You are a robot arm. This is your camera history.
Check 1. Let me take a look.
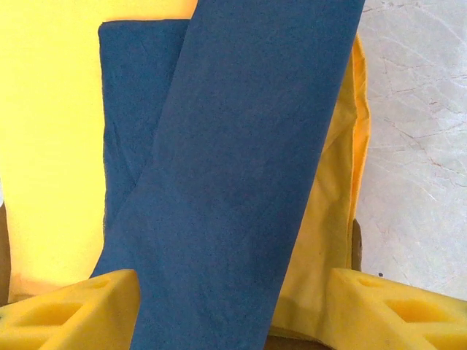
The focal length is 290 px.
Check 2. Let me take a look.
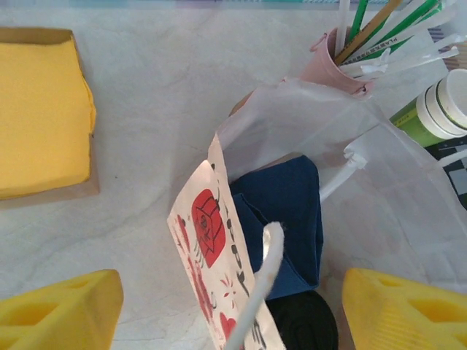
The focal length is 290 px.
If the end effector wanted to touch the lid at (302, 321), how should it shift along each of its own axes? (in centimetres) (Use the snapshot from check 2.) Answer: Right by 6.6 centimetres; down by 15.8 centimetres; forward by 10.5 centimetres.
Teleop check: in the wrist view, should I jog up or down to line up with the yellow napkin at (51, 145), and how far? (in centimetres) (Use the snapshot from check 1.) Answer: Up by 1.6 centimetres.
